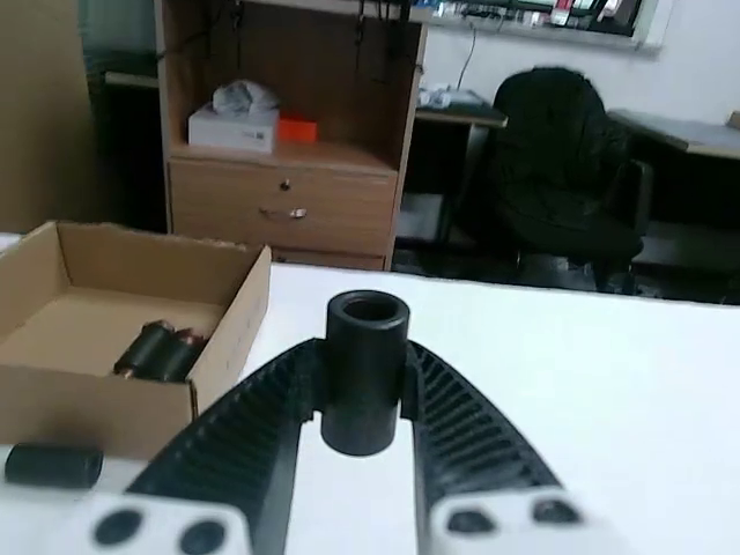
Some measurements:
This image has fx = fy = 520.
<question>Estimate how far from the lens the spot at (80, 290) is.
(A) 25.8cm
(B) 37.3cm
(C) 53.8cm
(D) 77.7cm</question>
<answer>(B) 37.3cm</answer>
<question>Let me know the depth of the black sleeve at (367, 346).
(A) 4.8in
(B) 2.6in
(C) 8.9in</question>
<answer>(A) 4.8in</answer>
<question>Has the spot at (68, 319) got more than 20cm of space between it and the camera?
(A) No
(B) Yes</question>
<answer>(B) Yes</answer>
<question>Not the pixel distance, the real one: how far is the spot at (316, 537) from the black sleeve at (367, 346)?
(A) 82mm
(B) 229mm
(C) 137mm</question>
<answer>(C) 137mm</answer>
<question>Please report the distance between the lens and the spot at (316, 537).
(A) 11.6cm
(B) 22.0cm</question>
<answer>(B) 22.0cm</answer>
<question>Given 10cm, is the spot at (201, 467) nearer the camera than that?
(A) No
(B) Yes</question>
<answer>(B) Yes</answer>
